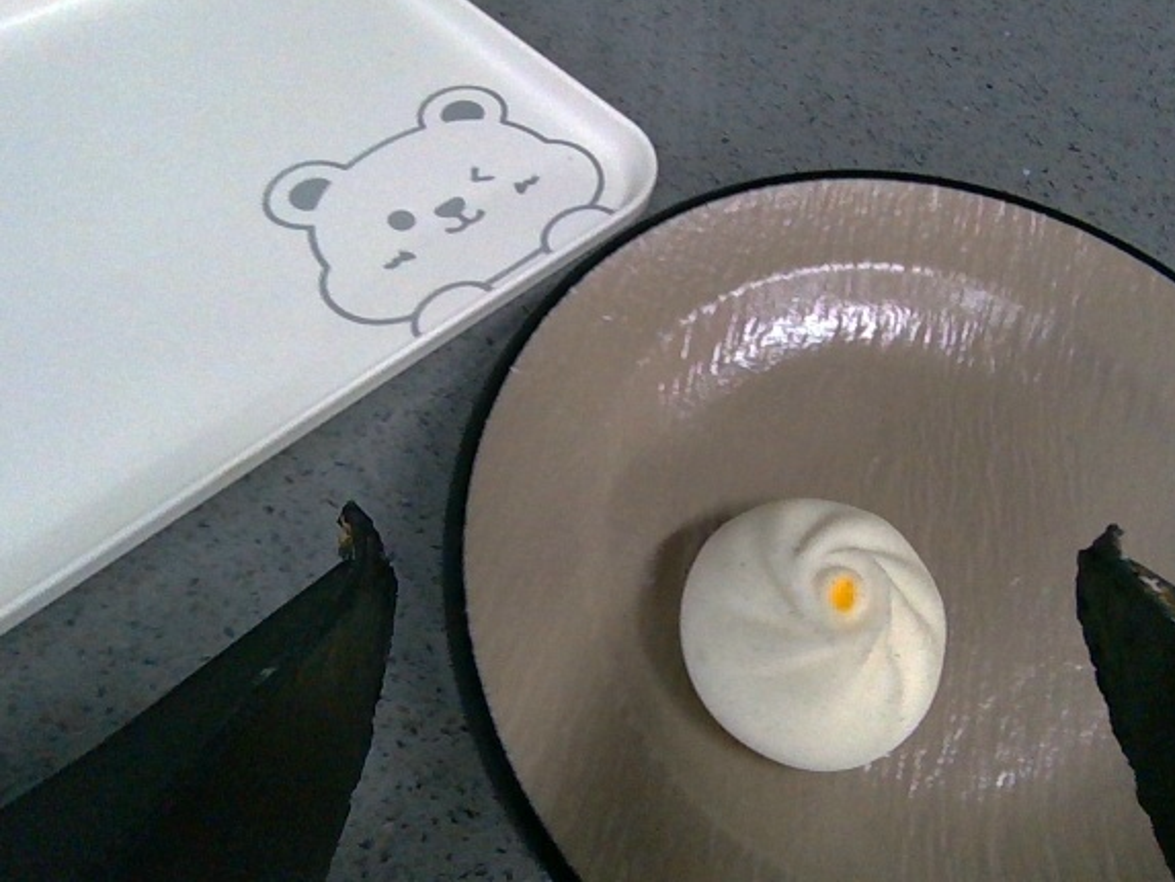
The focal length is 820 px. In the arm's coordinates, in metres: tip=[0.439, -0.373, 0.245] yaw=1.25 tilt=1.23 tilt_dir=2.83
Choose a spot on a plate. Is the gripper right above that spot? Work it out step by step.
Plate: pixel (940, 357)
Where the gripper would land: (694, 779)
Error right in the image ≈ 0.075 m
Error up in the image ≈ 0.118 m
Image right, in the arm's axes = (cos(yaw), sin(yaw)) = (cos(1.25), sin(1.25)) = (0.315, 0.949)
Image up, in the arm's axes = (-sin(yaw), cos(yaw)) = (-0.949, 0.315)
Move = error right × image right + error up × image up = 0.075 × (0.315, 0.949) + 0.118 × (-0.949, 0.315) = (-0.088, 0.108) m
Target = tip + move = (0.439, -0.373) + (-0.088, 0.108) = (0.351, -0.265) m
Distance to move = √((-0.088)² + 0.108²) = 0.139 m
Lined up (within 0.02 m)? 0.139 ≥ 0.02, so no
